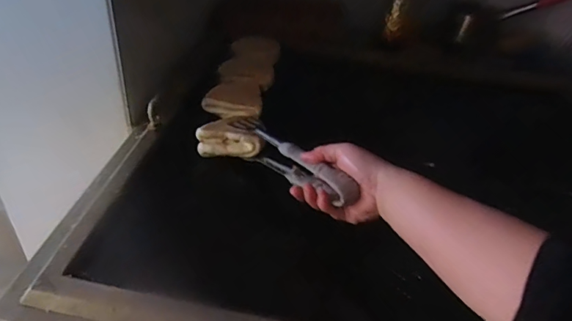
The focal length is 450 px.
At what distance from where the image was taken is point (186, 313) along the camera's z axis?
44.6 cm

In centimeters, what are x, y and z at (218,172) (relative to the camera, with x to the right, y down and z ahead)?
(-10.2, 1.8, 67.9)

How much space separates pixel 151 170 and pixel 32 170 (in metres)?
0.349

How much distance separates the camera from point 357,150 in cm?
50.2

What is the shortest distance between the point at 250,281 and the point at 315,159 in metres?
0.249

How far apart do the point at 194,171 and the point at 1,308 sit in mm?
301

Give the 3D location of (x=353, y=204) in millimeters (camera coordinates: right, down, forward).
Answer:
(76, 49, 502)

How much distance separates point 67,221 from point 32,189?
390 mm

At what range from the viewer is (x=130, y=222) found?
0.662 m

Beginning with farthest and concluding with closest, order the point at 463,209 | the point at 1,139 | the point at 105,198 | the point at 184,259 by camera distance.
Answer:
the point at 1,139 > the point at 184,259 > the point at 105,198 > the point at 463,209

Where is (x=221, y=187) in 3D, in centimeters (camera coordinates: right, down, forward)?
(-9.7, 4.2, 68.0)

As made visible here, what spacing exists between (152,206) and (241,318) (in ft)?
0.945

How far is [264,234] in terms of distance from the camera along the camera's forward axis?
2.210 feet

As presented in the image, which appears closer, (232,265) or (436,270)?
(436,270)

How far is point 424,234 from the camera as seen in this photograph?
1.444 ft

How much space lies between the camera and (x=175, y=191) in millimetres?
675

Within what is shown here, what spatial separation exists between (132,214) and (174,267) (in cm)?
10.1

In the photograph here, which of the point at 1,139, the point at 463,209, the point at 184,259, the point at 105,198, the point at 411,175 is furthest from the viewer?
the point at 1,139

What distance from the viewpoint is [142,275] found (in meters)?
0.657

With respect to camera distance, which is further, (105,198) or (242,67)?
(242,67)

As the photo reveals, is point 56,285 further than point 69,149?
No

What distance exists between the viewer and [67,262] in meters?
0.488

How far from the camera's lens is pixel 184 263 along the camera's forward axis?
67.0cm
